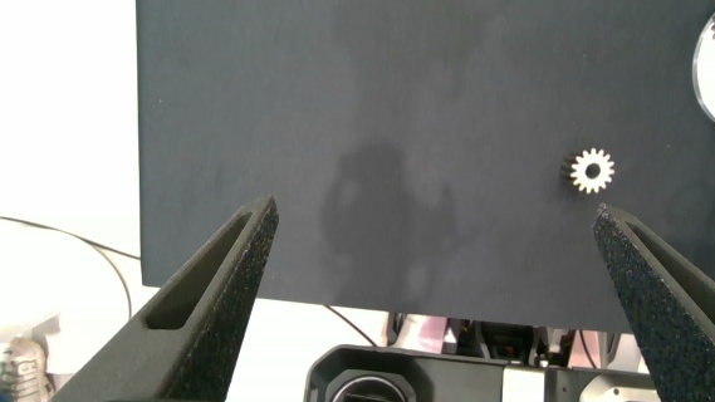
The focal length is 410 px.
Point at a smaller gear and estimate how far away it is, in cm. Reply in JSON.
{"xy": [587, 168], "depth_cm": 39.4}
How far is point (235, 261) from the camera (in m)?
0.094
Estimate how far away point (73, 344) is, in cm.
125.7
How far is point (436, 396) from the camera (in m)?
0.481
